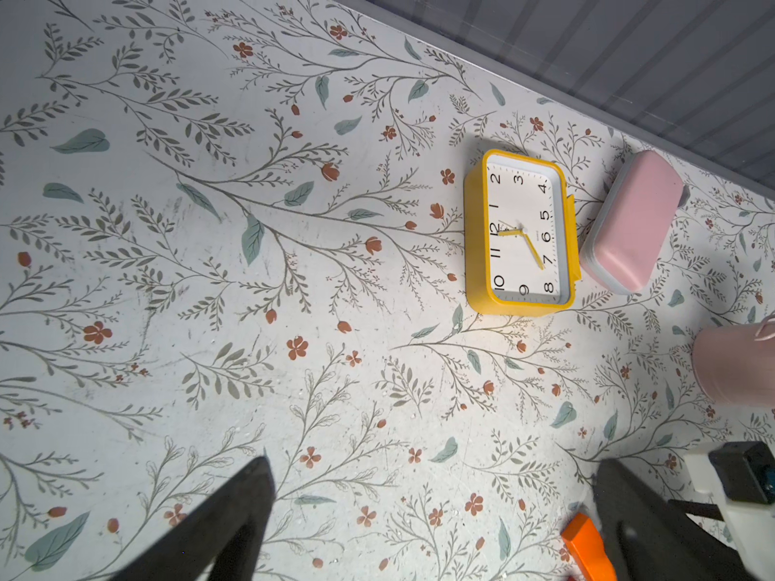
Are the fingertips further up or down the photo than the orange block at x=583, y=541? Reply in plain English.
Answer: In the photo, the fingertips appear further up.
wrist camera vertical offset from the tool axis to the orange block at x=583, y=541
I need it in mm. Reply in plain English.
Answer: The vertical component of the orange block at x=583, y=541's offset from the gripper axis, in the wrist image, is 233 mm down.
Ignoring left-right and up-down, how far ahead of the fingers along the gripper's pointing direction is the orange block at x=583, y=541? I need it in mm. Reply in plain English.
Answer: The approach depth from the fingertips to the orange block at x=583, y=541 is about 104 mm.
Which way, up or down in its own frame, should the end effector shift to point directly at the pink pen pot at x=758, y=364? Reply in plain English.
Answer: To aim directly at the pink pen pot at x=758, y=364, the end effector must shift, in its own frame, down.
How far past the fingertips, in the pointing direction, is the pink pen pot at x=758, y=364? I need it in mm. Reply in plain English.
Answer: Moving straight along its axis, the tool tip reaches the level of the pink pen pot at x=758, y=364 after 209 mm.
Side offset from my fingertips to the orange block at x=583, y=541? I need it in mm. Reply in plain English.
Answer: The side-to-side move that centers the gripper on the orange block at x=583, y=541 is 133 mm to the right.
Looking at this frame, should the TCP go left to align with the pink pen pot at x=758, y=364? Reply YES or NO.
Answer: NO
